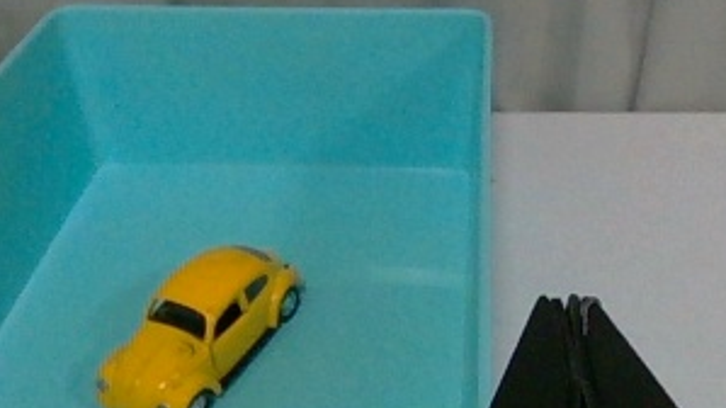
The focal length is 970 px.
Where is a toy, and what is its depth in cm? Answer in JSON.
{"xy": [214, 309], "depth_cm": 41.2}
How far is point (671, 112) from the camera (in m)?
0.64
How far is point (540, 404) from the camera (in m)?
0.08
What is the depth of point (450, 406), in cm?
41.7
